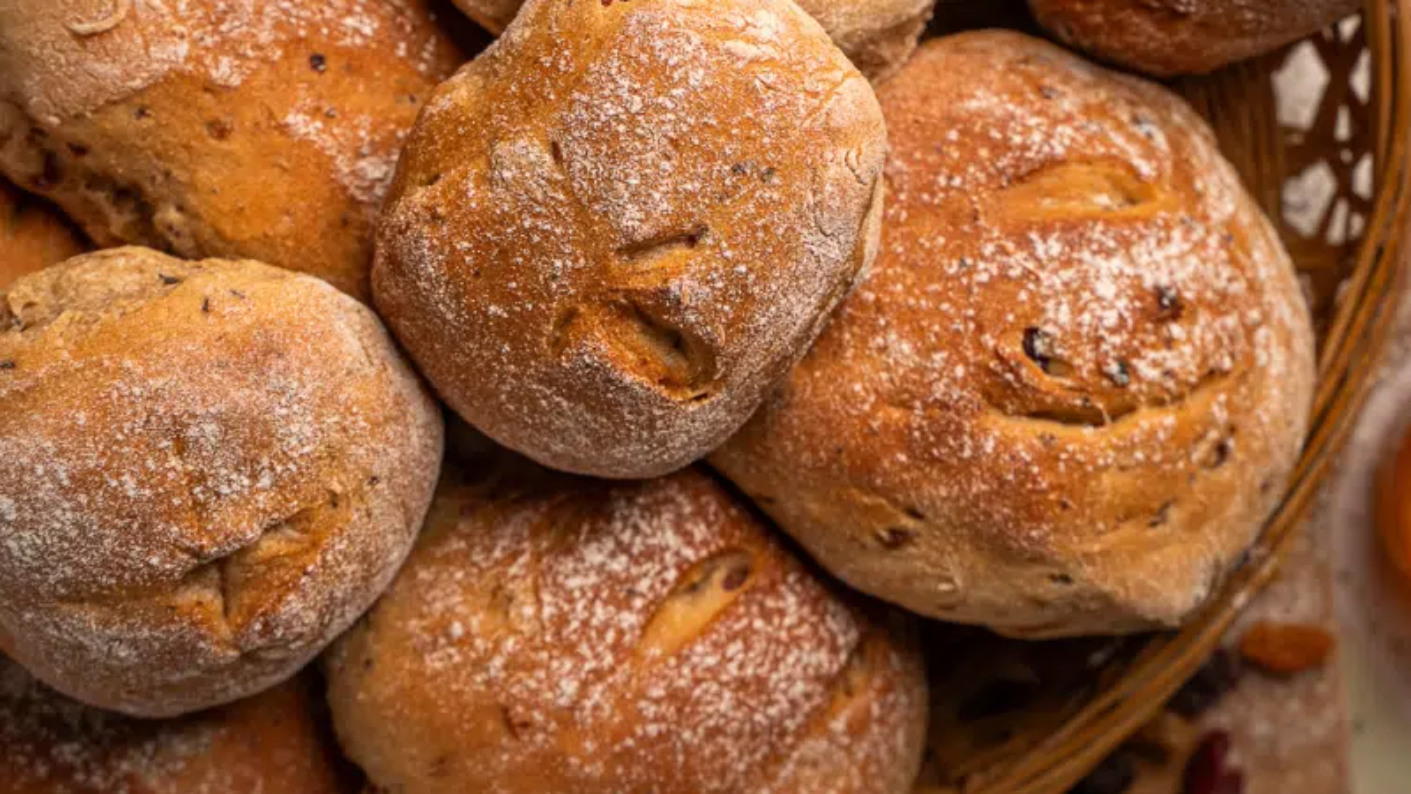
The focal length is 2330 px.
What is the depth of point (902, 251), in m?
0.322
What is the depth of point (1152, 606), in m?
0.323
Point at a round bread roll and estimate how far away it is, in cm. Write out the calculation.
Location: (1043, 360)
Edges: (979, 620), (1112, 74)
Apparent size = √((1112 - 979)² + (620 - 74)²) = 562 px
True size ≈ 7.7 cm
Distance from the camera = focal length × true size / apparent size = 2330 × 7.7 / 562 = 31.9 cm
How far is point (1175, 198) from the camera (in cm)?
33.2
